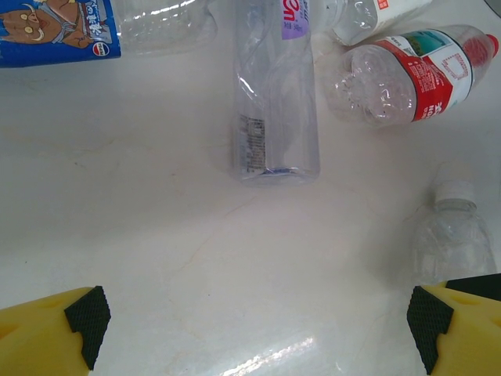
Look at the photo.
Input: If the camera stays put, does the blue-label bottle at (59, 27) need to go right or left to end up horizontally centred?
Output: Right
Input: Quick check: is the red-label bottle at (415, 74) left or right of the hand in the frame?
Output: Right
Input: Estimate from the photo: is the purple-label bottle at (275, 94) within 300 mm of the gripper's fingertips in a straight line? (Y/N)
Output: Y
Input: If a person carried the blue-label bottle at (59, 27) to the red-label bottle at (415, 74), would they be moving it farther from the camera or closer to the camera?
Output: Farther
